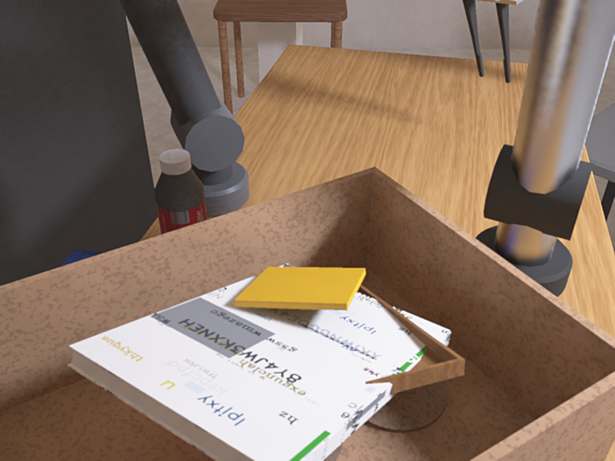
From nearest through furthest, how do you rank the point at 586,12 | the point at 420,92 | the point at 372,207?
the point at 586,12, the point at 372,207, the point at 420,92

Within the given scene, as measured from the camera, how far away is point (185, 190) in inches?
24.54

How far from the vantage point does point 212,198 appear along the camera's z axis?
737 millimetres

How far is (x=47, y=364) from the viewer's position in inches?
20.33

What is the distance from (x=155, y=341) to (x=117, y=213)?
105.7cm

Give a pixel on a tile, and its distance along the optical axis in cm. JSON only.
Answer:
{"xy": [303, 288], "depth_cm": 47.6}

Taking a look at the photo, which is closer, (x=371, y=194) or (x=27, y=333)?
(x=27, y=333)

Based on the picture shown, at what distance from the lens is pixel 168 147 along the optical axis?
2231 mm

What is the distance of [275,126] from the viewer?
956 millimetres

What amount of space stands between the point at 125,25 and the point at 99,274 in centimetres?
97.2

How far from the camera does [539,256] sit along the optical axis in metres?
0.617

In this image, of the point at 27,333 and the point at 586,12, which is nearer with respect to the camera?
the point at 586,12

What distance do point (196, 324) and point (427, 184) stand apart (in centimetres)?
47.0

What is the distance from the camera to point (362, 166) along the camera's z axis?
0.857 m

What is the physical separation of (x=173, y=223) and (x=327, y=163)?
0.292 metres

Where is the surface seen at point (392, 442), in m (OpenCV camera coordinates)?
(0.067, 0.167, 0.493)

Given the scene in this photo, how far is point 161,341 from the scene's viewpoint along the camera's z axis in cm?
39.9

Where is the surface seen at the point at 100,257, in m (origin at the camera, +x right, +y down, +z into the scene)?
(-0.164, 0.022, 0.495)
